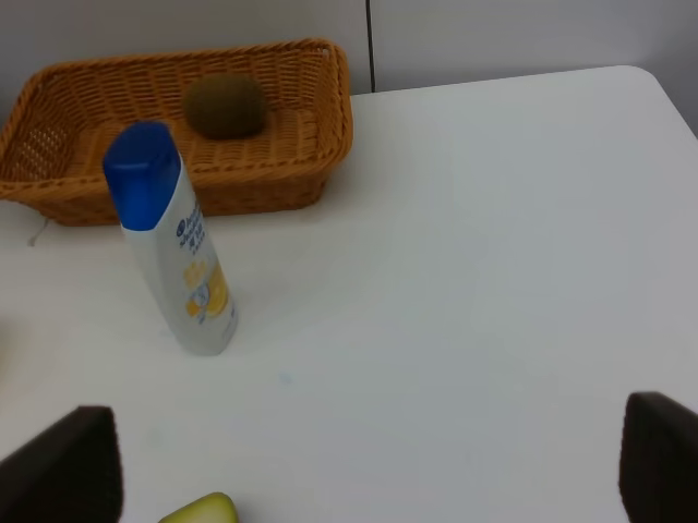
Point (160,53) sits 25.6 inches from the camera.
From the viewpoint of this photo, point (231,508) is 14.5 inches away.
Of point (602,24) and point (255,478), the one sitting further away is point (602,24).
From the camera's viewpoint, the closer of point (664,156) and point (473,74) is point (664,156).
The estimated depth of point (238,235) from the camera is 22.2 inches.
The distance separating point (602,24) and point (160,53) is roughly 17.4 inches.
